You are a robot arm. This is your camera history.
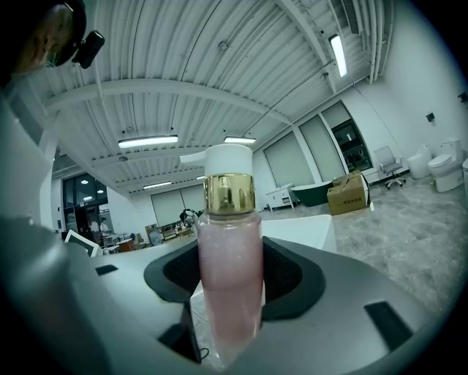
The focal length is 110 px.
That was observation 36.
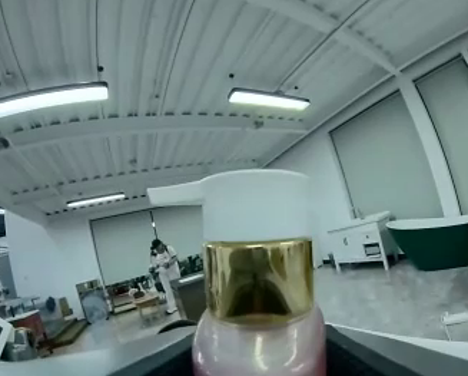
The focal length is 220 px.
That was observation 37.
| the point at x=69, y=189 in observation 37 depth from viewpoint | 3.92 m |
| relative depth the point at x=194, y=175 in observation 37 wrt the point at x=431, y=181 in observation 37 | 2.83 m |
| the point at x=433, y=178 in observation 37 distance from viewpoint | 2.32 m |
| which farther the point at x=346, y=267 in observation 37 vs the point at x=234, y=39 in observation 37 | The point at x=346, y=267 in observation 37 |
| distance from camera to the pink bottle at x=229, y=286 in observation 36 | 0.06 m |
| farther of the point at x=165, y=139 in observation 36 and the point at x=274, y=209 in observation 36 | The point at x=274, y=209 in observation 36 |
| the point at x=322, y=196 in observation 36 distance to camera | 2.58 m |
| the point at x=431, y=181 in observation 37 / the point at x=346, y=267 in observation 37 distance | 2.00 m |
